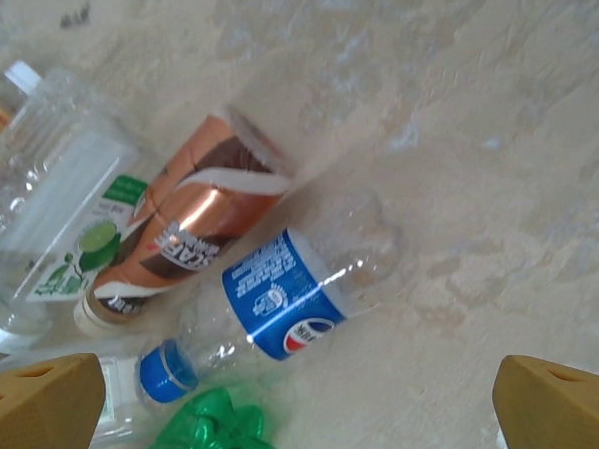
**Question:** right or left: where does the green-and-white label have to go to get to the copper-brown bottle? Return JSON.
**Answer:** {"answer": "right"}

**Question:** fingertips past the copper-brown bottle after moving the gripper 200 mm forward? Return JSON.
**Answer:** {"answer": true}

